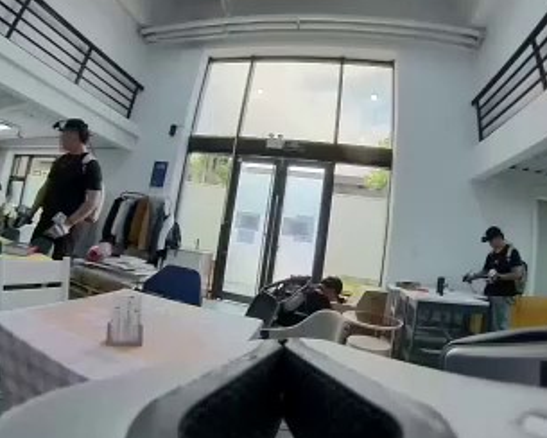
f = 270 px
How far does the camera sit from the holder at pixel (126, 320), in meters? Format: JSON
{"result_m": 0.704}
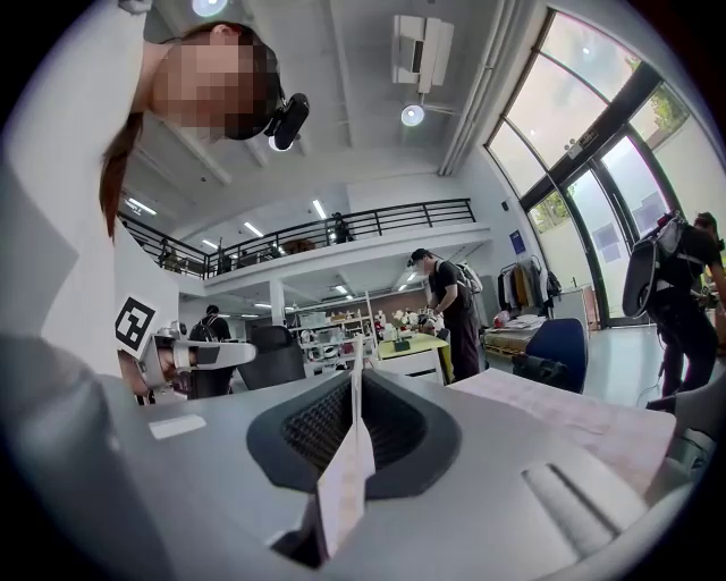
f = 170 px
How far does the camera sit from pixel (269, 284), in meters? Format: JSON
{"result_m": 4.157}
